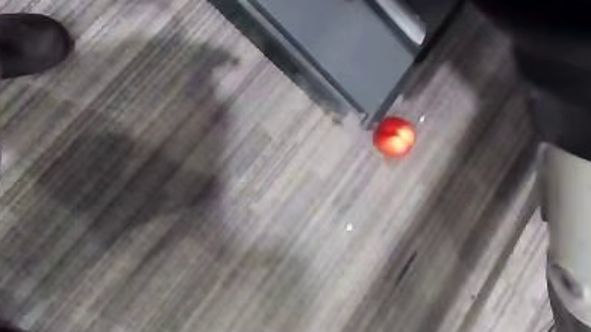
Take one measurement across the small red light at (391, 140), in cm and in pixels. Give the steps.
Real size ≈ 6.2 cm
Edge pixels: (385, 155), (402, 119)
Size in pixels = √((402 − 385)² + (155 − 119)²) = 40 px
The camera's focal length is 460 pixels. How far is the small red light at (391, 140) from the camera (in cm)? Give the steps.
Distance from the camera = focal length × real size / size in pixels = 460 × 6.2 / 40 = 71.3 cm
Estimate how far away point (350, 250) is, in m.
0.738
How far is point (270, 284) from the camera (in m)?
0.680
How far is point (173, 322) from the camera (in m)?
0.624
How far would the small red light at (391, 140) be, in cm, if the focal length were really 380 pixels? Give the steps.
Distance from the camera = focal length × real size / size in pixels = 380 × 6.2 / 40 = 58.9 cm
